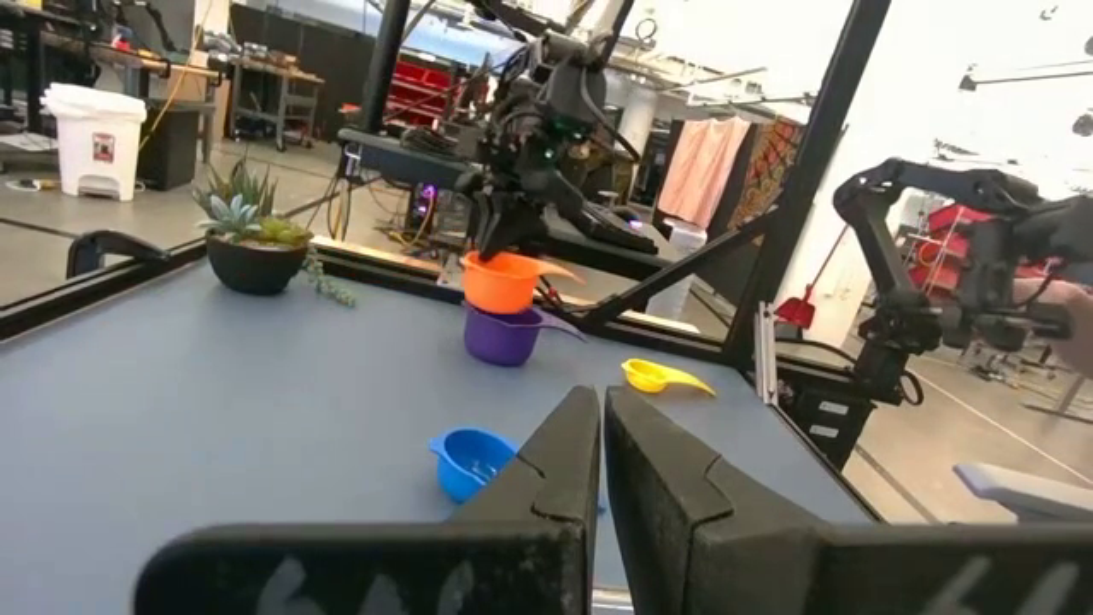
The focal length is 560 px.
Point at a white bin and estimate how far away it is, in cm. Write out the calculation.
Location: (99, 117)
Edge pixels: (80, 193), (97, 92)
Span in pixels = √((97 - 80)² + (193 - 92)²) = 102 px
Real span ≈ 62.6 cm
Depth = focal length · real span / span in pixels = 560 · 62.6 / 102 = 343.7 cm
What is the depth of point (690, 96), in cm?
449.6
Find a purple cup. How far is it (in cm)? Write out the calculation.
Location: (499, 333)
Edge pixels: (523, 363), (525, 310)
Span in pixels = √((525 - 523)² + (363 - 310)²) = 53 px
Real span ≈ 5.9 cm
Depth = focal length · real span / span in pixels = 560 · 5.9 / 53 = 62.3 cm
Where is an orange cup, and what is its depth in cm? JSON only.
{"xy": [499, 281], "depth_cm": 57.3}
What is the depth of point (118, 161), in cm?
342.9
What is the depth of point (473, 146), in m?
0.584
